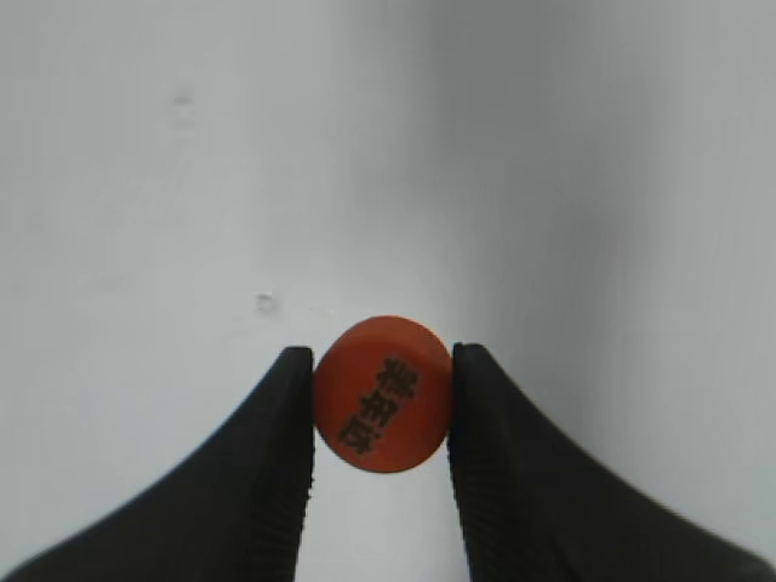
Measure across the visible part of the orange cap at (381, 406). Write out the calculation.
Physical size ≈ 3.1 cm
Edges: (380, 473), (384, 316)
Size in pixels = √((384 − 380)² + (473 − 316)²) = 157 px
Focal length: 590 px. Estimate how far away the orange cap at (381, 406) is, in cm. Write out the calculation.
Depth = focal length × physical size / size in pixels = 590 × 3.1 / 157 = 11.6 cm
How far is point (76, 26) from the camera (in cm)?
22.4
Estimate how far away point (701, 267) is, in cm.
22.3
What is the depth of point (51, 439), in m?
0.249
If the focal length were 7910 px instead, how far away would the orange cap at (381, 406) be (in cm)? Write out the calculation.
Depth = focal length × physical size / size in pixels = 7910 × 3.1 / 157 = 156.2 cm
